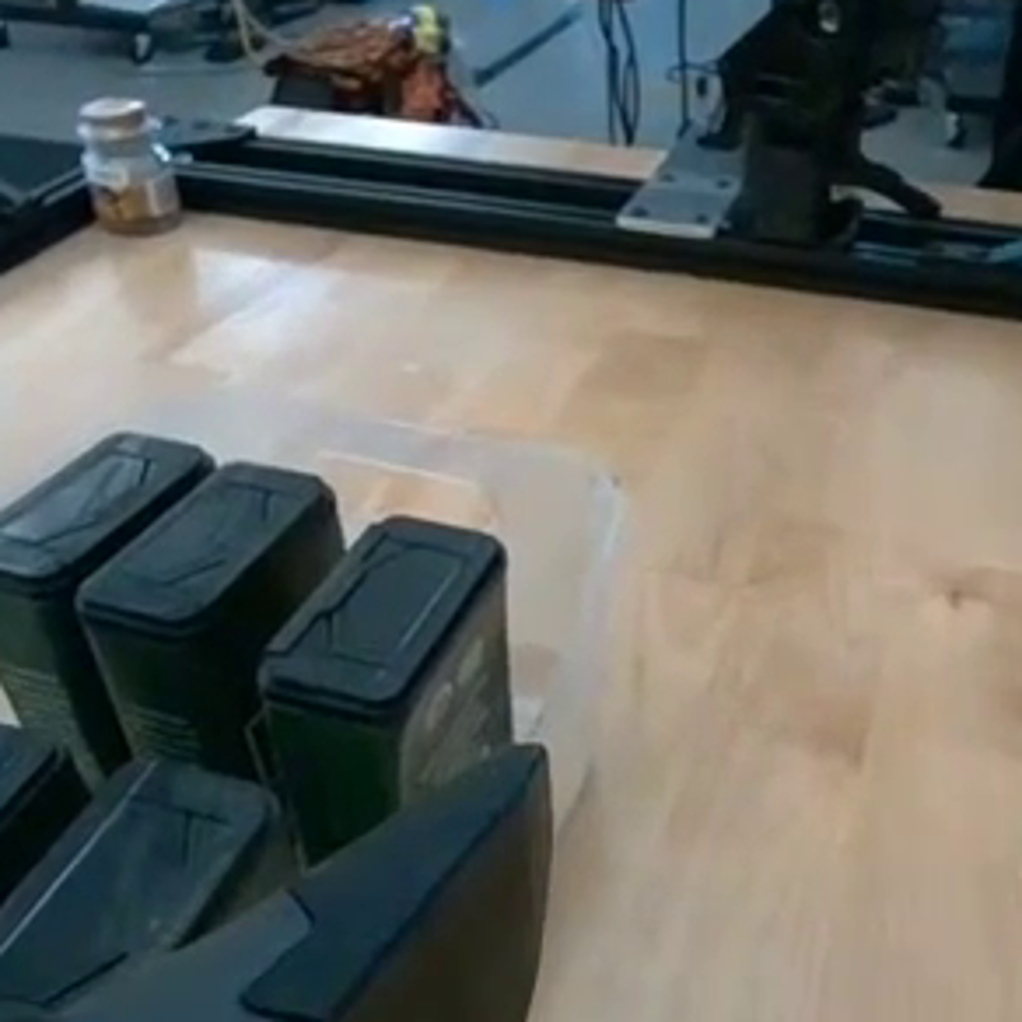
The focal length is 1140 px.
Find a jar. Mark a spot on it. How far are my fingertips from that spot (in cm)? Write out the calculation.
Where the fingertips would meet: pixel (782, 809), depth ≈ 11.0 cm
Jar: pixel (127, 159), depth ≈ 56.5 cm
Forward = object depth - fingertip depth = 56.5 - 11.0 = 45.5 cm
Right of the fingertips ≈ -28.6 cm
Down from the fingertips ≈ -24.6 cm
Distance = √(forward² + right² + down²) = √(45.5² + (-28.6)² + (-24.6)²) = 59.1 cm
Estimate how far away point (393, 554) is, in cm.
23.9
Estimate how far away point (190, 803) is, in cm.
18.5
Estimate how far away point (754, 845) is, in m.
0.29
